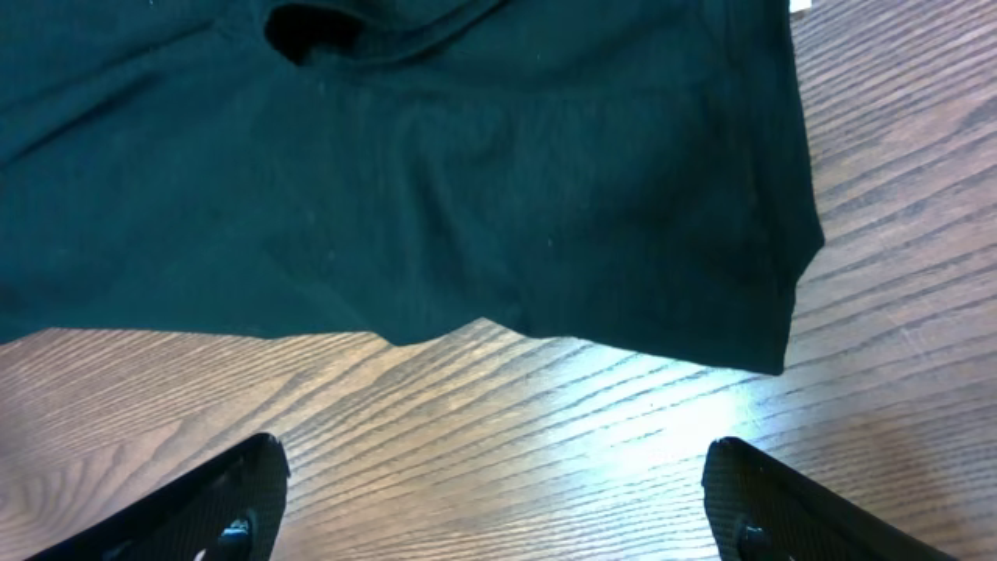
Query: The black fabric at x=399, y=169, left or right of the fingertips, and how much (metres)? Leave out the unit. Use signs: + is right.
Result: -0.042
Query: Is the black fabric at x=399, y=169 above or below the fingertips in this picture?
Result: above
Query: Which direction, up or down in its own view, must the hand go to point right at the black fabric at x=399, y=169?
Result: up
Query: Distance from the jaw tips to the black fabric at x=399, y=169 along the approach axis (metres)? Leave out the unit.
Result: 0.146
